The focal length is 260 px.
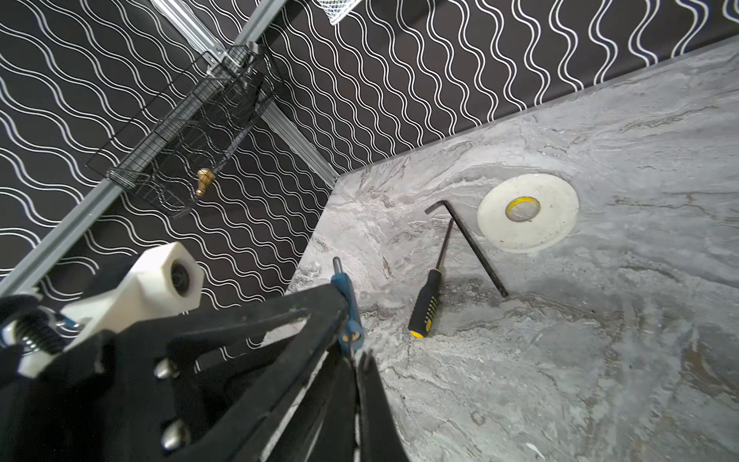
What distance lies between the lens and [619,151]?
1.073ft

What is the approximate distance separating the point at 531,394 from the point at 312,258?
1.607 ft

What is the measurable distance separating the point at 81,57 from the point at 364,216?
591 millimetres

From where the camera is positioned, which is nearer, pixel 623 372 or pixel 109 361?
pixel 109 361

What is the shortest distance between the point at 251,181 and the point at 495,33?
593 mm

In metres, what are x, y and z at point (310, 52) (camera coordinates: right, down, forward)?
(-0.102, -0.359, 0.576)

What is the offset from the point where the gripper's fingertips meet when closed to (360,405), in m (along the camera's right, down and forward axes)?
(0.002, -0.004, -0.024)

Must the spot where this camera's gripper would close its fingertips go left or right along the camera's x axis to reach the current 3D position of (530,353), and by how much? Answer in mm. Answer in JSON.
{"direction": "right", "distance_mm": 185}

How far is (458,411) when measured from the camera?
0.284m

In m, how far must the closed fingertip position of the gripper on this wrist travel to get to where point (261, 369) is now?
0.052

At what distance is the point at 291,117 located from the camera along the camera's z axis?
73.9 centimetres

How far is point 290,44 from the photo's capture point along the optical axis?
1.897 ft

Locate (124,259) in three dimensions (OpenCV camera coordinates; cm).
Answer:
(-13.3, 1.9, 14.8)

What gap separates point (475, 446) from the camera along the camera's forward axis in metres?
0.259

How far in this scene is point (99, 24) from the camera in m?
0.485

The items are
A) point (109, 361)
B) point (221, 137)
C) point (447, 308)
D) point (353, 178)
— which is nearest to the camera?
point (109, 361)

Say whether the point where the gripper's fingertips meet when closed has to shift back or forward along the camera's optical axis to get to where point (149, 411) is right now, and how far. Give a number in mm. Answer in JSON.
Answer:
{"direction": "back", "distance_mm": 21}

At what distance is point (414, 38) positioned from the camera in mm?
481

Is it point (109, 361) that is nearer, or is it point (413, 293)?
point (109, 361)

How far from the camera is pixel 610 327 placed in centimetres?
24.6

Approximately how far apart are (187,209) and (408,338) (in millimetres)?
512

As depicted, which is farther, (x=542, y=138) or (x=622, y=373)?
(x=542, y=138)

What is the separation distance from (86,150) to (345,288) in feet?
1.946

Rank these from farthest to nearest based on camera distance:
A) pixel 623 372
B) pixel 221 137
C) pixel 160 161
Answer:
pixel 221 137 → pixel 160 161 → pixel 623 372

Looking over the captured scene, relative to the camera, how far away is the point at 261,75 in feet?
1.923

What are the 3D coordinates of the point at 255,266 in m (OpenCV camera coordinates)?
(-0.257, 0.100, 0.659)

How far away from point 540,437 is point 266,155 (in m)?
0.732
